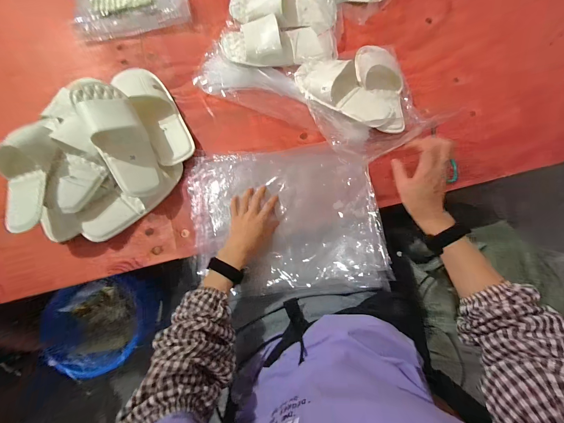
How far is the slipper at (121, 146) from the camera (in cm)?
48.7
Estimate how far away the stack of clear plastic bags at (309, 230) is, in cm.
50.5
